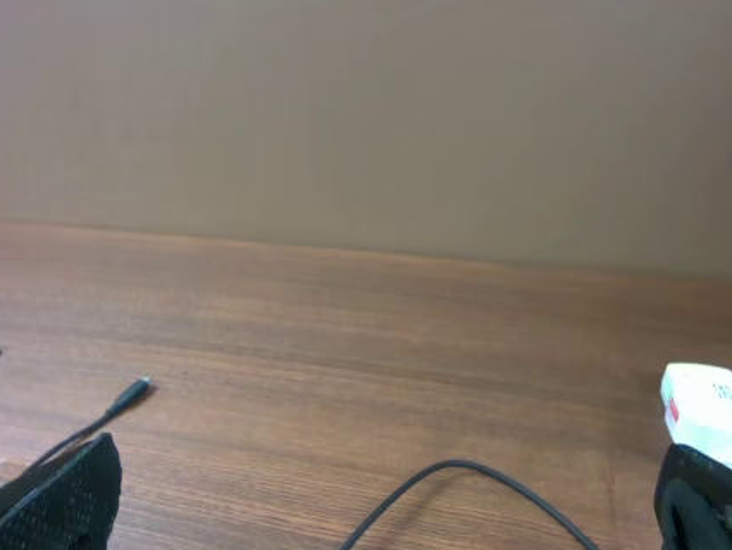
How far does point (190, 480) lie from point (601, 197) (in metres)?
0.47

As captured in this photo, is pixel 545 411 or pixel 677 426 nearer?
pixel 677 426

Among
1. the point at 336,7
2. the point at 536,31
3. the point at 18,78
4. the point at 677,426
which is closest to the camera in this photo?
the point at 677,426

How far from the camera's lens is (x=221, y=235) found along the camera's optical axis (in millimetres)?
700

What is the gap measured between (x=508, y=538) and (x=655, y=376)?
0.20m

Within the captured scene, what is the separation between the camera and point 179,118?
0.64m

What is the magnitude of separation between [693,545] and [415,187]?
0.55 metres

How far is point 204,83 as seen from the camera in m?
0.62

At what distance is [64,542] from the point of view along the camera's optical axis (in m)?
0.08

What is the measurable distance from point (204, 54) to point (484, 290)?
39.1cm

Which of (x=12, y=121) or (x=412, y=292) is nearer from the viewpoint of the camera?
(x=412, y=292)

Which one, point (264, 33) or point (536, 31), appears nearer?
point (536, 31)

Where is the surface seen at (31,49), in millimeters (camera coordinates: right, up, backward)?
(-384, 261, -651)

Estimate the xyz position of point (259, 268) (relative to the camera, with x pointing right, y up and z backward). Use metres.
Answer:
(-0.115, 0.008, -0.616)

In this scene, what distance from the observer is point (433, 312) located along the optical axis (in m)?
0.52

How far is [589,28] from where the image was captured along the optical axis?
1.663 ft

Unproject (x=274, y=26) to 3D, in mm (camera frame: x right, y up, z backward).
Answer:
(-93, 256, -575)

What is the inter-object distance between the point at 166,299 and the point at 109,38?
0.31 meters

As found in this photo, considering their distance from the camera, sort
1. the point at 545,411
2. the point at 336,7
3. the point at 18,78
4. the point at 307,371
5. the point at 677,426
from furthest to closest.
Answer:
the point at 18,78 > the point at 336,7 > the point at 307,371 > the point at 545,411 > the point at 677,426

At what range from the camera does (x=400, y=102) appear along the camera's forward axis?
579 mm

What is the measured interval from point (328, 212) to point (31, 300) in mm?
315

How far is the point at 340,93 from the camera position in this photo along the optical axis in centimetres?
59.0

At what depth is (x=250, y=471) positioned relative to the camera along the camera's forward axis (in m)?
0.35
